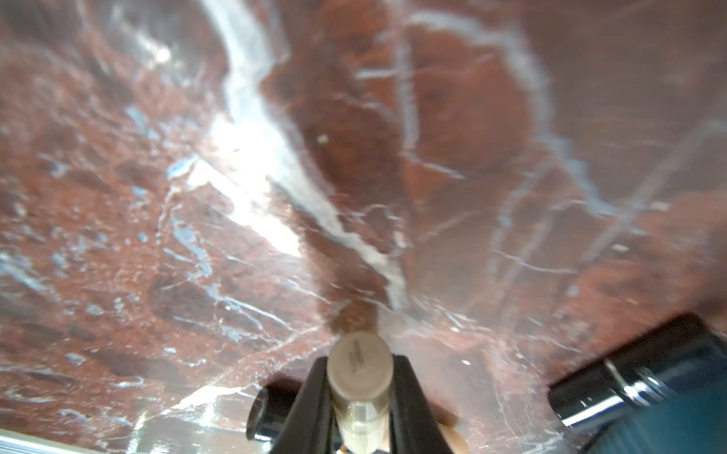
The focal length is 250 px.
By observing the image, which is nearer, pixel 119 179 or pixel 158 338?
pixel 119 179

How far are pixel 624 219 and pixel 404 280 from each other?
69mm

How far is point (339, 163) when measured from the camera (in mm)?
62

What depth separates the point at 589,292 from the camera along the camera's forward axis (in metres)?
0.097

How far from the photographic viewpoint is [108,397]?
0.125 m

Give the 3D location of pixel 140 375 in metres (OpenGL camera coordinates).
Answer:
(-0.100, -0.064, -0.115)

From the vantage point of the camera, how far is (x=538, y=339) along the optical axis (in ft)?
0.379

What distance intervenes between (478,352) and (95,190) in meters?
0.147

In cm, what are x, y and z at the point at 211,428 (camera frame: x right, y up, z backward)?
(-9.2, -11.7, -15.6)

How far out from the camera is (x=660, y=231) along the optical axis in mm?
81

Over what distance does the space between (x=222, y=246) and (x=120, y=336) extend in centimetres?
6.5

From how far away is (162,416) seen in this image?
141 mm

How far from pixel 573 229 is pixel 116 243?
135mm

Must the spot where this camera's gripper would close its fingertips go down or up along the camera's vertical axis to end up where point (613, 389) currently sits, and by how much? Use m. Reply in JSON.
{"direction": "down", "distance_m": 0.022}

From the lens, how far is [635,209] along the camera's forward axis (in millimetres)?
75

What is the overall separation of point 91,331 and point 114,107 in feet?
0.290

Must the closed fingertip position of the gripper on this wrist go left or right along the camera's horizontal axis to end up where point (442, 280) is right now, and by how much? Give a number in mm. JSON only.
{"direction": "right", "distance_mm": 28}

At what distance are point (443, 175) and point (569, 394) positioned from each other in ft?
0.481

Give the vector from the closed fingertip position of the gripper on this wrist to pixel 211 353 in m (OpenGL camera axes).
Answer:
(-0.063, 0.000, -0.012)

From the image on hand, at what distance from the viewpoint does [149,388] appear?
0.400 ft

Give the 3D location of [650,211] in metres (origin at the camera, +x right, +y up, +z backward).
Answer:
(0.086, 0.004, -0.076)

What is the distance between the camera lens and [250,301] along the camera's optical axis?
0.089 meters

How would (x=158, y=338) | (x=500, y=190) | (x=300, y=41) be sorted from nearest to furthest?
(x=300, y=41) < (x=500, y=190) < (x=158, y=338)

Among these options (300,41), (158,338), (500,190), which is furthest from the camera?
(158,338)

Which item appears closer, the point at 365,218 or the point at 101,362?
the point at 365,218

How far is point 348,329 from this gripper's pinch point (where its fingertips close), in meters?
0.014

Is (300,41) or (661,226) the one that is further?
(661,226)
